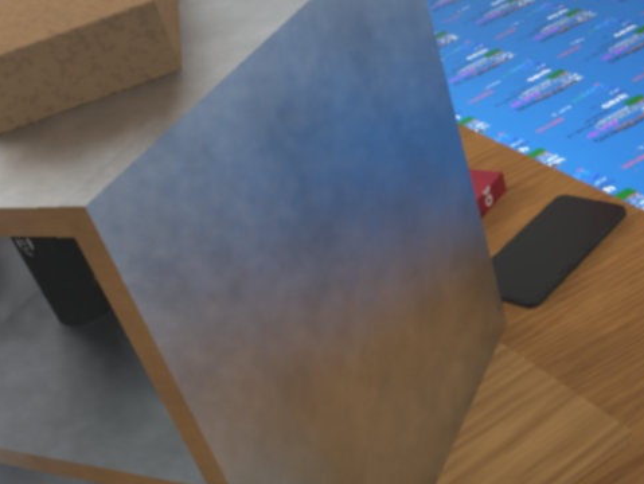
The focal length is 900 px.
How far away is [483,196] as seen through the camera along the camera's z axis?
0.822 metres

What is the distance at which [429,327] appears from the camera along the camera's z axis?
0.569 m

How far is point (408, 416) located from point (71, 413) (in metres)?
0.196

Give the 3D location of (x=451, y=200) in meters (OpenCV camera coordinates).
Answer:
(0.085, -0.027, 0.596)

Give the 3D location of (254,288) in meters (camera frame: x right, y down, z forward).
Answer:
(-0.030, 0.021, 0.407)

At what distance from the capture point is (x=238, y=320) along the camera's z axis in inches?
15.60

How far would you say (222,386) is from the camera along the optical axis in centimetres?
38.7

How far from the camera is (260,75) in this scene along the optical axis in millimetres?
409

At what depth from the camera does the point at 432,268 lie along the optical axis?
572 mm

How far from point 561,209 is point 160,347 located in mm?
516

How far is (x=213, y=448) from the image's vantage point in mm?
382

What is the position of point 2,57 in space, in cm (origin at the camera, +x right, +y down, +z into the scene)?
(-14.1, -8.2, 39.9)

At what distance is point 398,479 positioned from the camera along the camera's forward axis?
1.751 ft

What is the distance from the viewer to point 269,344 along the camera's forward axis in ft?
1.368
